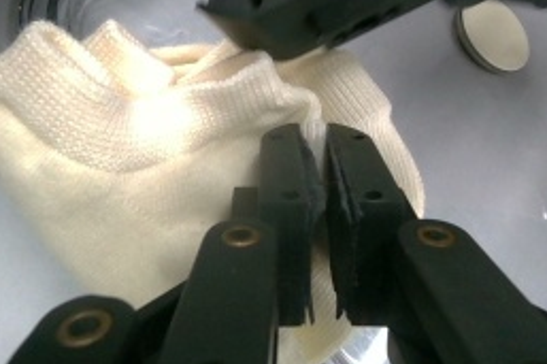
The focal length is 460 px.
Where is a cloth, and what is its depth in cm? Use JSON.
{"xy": [113, 128], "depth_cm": 7.5}
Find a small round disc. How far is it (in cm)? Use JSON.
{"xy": [492, 35], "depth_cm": 18.6}
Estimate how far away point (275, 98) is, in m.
0.085
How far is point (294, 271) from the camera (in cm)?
6.5
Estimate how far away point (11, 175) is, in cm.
7.6
